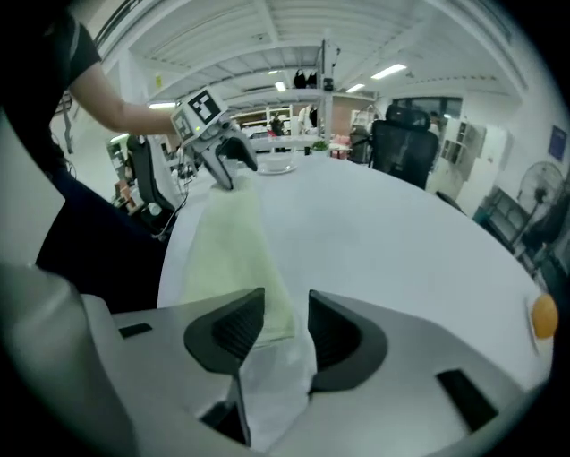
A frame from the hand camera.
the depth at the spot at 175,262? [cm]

18.8 cm

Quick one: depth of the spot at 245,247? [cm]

19.5 cm

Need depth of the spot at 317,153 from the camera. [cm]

51.6 cm

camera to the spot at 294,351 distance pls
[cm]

9.9 cm

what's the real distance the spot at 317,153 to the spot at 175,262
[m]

0.590 m

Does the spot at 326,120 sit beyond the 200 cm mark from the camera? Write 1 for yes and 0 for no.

0

